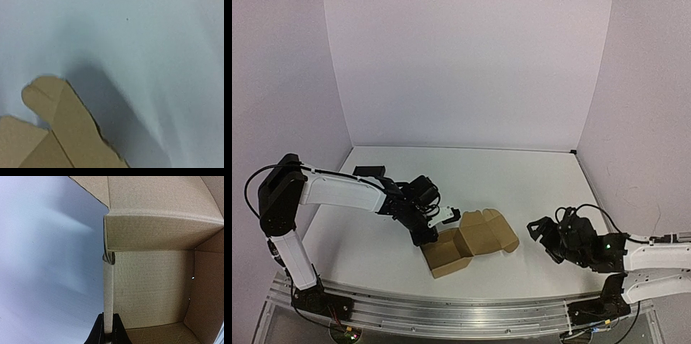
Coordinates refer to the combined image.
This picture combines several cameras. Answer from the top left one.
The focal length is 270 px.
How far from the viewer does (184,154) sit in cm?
18.2

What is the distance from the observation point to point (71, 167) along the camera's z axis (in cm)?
20.9

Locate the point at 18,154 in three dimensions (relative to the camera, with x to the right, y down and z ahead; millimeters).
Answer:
(-92, 69, 244)

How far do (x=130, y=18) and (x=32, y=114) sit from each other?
195 millimetres

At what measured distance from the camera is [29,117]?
0.354 metres

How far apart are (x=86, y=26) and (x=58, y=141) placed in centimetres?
12.7

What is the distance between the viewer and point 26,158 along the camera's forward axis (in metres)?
0.237

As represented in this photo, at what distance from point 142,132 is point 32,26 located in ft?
0.809

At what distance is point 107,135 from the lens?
0.240 meters

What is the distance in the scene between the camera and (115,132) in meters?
0.234

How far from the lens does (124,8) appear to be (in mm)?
240

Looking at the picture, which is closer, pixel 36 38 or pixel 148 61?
pixel 148 61

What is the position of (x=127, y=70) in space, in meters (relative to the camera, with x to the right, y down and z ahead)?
(0.013, -0.011, 0.230)

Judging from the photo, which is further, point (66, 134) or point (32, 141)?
point (32, 141)

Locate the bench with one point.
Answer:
[211, 8]

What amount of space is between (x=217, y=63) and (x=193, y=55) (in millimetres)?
20

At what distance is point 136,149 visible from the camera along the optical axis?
21.5 cm

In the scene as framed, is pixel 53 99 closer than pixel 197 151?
No
